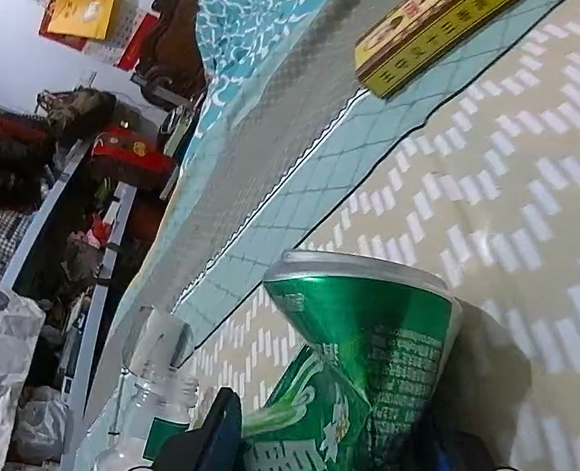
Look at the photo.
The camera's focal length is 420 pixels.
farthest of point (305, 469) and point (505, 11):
point (505, 11)
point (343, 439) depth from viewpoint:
9 cm
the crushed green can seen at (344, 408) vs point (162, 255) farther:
point (162, 255)
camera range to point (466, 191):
15 cm
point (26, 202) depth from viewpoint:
172 cm
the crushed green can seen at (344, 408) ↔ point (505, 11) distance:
22 cm
